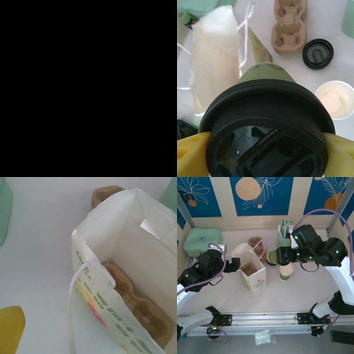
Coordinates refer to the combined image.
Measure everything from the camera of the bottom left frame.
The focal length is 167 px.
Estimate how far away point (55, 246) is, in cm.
45.1
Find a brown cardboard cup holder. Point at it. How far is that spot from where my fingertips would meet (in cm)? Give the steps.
Where the fingertips would meet: at (106, 314), depth ≈ 9.4 cm
Brown cardboard cup holder: at (137, 301), depth ≈ 36.4 cm
Ahead = object depth - fingertip depth = 36.4 - 9.4 = 27.0 cm
Right of the fingertips ≈ 7.3 cm
Down from the fingertips ≈ 7.3 cm
Total distance = √(ahead² + right² + down²) = √(27.0² + 7.3² + 7.3²) = 28.9 cm
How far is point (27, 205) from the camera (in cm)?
49.8
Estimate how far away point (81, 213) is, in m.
0.515
